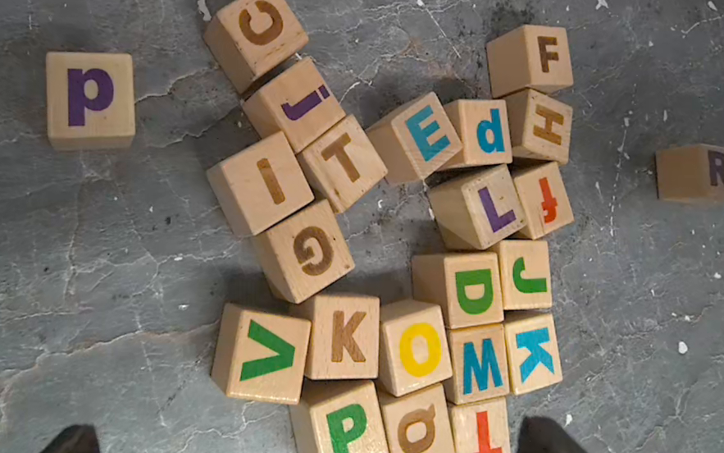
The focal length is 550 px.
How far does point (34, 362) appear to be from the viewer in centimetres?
20.4

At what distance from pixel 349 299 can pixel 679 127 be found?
27.2cm

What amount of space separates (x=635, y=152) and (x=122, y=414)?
31.8 cm

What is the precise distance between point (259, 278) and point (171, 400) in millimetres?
57

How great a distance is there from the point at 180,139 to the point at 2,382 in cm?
10.8

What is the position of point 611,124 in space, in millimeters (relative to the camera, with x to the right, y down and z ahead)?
(151, -61, 349)

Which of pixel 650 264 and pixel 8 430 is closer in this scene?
pixel 8 430

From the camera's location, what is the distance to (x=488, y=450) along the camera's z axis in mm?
260

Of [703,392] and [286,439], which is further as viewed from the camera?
[703,392]

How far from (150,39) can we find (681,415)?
1.166ft

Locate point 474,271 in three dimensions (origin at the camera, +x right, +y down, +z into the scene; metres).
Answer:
(0.049, 0.017, 0.261)

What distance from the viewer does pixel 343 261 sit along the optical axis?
0.757ft

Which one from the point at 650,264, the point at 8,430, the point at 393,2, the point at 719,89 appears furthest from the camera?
the point at 719,89

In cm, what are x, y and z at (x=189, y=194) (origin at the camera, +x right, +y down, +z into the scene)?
(-7.5, -1.4, 23.0)

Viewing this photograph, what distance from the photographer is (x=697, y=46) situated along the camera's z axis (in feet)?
1.288

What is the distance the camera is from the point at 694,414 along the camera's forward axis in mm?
366

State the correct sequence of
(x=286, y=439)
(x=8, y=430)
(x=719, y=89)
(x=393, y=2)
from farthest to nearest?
(x=719, y=89) → (x=393, y=2) → (x=286, y=439) → (x=8, y=430)

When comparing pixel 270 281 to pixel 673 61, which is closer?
pixel 270 281

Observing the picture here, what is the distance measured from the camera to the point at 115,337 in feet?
0.710

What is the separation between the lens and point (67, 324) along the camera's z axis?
0.209 metres

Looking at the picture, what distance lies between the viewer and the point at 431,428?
24.7 cm

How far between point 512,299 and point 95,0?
22.3cm

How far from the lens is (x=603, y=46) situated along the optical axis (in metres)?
0.351
